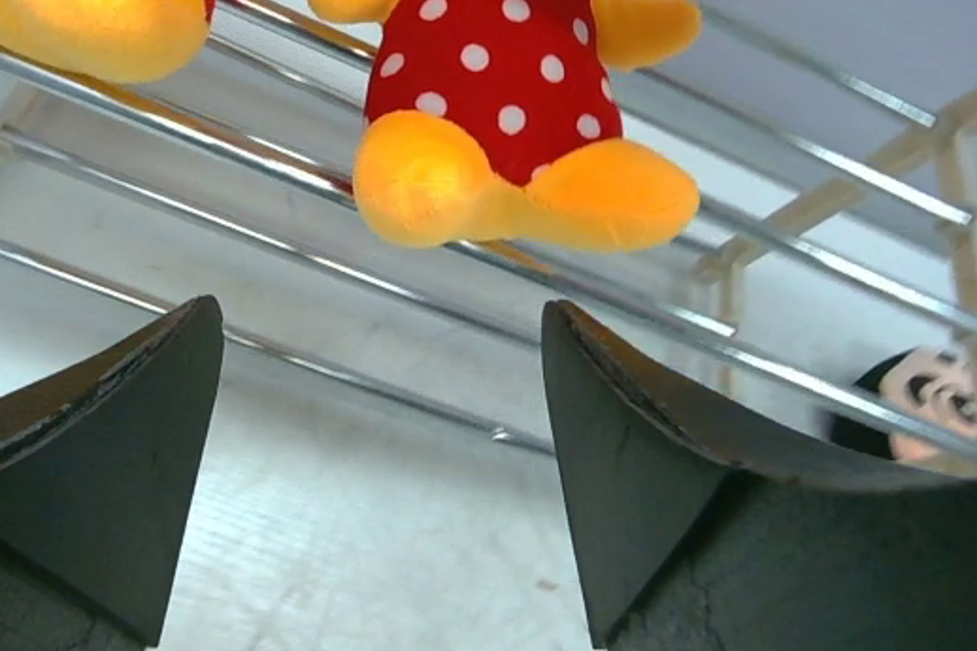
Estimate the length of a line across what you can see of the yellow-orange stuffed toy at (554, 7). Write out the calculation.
Actual size ≈ 12.1 cm
Edges: (314, 7), (696, 7)
Size in the image = 696 − 314 = 382 px
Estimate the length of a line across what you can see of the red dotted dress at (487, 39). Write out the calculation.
Actual size ≈ 6.8 cm
Edges: (401, 2), (612, 93)
Size in the image = √((612 − 401)² + (93 − 2)²) = 230 px
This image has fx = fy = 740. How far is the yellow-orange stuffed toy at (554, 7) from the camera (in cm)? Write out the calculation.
Distance from the camera = focal length × actual size / size in the image = 740 × 12.1 / 382 = 23.4 cm
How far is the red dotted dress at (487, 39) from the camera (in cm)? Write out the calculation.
Distance from the camera = focal length × actual size / size in the image = 740 × 6.8 / 230 = 21.9 cm
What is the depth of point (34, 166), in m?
0.40
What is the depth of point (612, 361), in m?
0.11
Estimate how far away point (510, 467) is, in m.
0.42
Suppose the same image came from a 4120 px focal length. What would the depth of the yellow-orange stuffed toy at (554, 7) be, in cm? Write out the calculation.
Distance from the camera = focal length × actual size / size in the image = 4120 × 12.1 / 382 = 130.5 cm
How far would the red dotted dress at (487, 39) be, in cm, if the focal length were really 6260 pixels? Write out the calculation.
Distance from the camera = focal length × actual size / size in the image = 6260 × 6.8 / 230 = 185.1 cm
